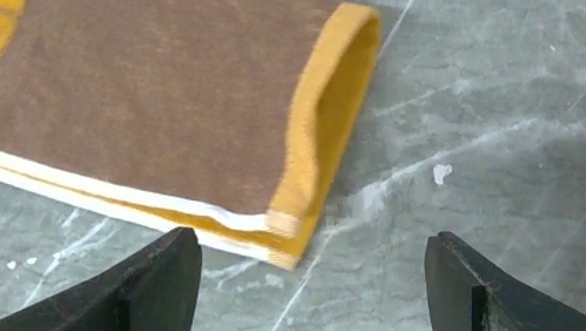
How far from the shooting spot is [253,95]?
0.28m

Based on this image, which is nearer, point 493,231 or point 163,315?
point 163,315

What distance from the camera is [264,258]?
0.870 feet

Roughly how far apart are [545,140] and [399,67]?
0.07 meters

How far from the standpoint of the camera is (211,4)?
11.99 inches

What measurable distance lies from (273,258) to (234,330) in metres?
0.04

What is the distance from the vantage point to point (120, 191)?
283mm

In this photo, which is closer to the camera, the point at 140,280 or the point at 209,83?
the point at 140,280

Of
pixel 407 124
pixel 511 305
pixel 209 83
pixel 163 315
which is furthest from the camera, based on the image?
pixel 209 83

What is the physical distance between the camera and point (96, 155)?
0.983 ft

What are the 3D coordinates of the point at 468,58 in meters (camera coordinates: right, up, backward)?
(0.080, 0.049, -0.268)

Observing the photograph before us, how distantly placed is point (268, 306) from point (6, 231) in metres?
0.14

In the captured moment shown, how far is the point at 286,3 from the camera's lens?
0.29m

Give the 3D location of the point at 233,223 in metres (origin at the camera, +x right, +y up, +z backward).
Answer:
(-0.026, -0.025, -0.264)

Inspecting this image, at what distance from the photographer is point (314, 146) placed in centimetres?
26.1

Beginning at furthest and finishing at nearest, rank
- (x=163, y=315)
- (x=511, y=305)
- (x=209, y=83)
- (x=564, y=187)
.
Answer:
1. (x=209, y=83)
2. (x=564, y=187)
3. (x=163, y=315)
4. (x=511, y=305)

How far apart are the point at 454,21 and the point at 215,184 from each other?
134 millimetres

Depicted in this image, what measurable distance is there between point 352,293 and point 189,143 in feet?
0.34

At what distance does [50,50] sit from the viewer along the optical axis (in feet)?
1.06

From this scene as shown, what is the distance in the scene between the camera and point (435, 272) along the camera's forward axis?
0.420ft

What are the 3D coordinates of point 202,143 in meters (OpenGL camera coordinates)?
(-0.042, 0.010, -0.284)

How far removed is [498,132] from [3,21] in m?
0.27

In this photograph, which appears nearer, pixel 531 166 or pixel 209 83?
pixel 531 166
